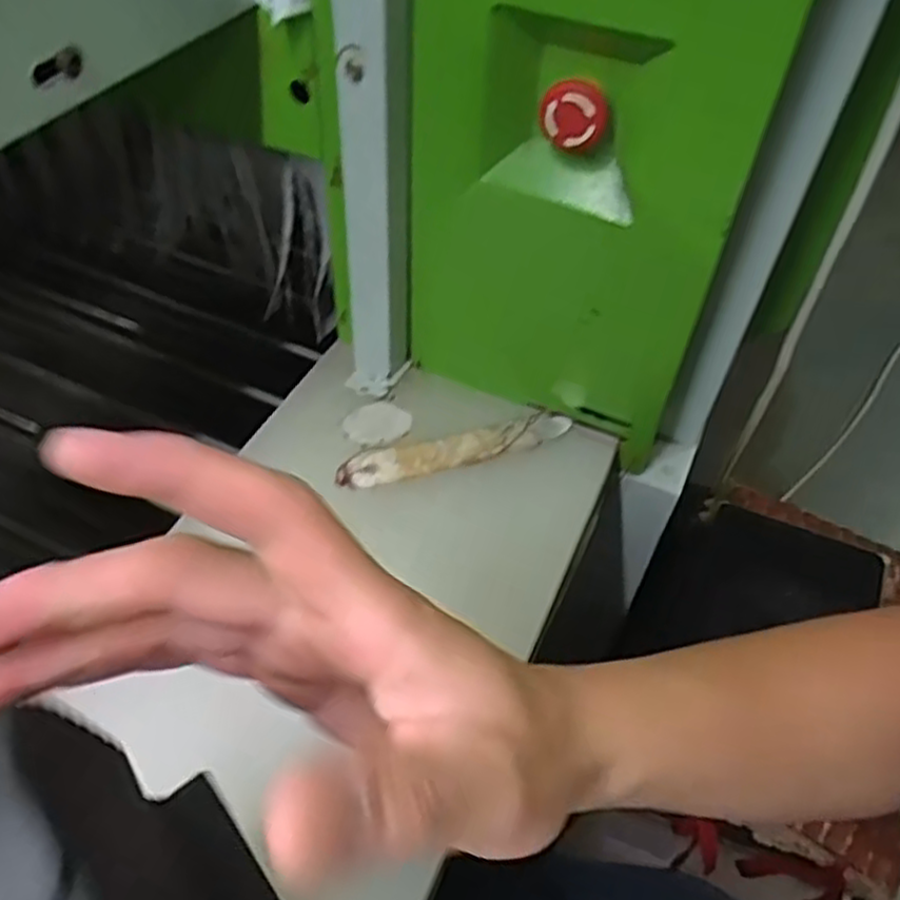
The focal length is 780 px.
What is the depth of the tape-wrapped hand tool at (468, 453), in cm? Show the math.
Edge pixels: (335, 477), (572, 423)
Physical size across the view ≈ 17.2 cm
Size in the image = sqrt((572 - 335)^2 + (477 - 423)^2) = 243 px
Distance = focal length * physical size / size in the image = 780 * 17.2 / 243 = 55.2 cm
